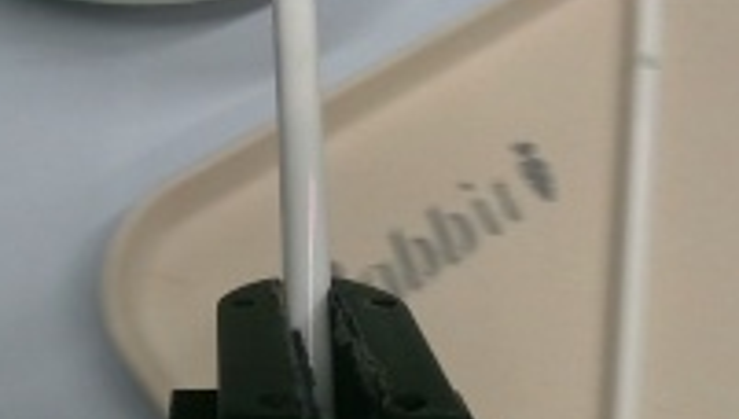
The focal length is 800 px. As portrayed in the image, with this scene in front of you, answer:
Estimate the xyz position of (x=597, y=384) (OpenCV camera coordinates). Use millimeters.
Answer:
(57, 45, 210)

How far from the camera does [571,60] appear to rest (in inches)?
10.60

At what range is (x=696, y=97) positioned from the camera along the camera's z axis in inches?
10.65

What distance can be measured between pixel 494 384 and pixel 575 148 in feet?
0.267

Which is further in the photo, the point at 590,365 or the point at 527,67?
the point at 527,67

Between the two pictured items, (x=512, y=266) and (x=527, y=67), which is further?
(x=527, y=67)

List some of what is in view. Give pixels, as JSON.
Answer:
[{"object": "stick", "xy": [303, 189]}]

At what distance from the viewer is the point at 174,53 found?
0.803 ft

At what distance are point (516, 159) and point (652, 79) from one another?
0.192 ft

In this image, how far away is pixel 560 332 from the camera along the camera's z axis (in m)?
0.216

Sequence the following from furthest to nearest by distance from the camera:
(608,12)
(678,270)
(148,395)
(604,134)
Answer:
(608,12) → (604,134) → (678,270) → (148,395)

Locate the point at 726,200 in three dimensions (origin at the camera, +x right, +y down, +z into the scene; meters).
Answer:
(0.101, -0.001, 0.250)

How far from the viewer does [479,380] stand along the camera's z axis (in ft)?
0.668

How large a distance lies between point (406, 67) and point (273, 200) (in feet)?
0.192

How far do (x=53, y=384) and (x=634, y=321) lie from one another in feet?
0.495

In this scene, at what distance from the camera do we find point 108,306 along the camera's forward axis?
0.183m

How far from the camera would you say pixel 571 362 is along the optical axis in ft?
0.695

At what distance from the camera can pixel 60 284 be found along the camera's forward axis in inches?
7.72
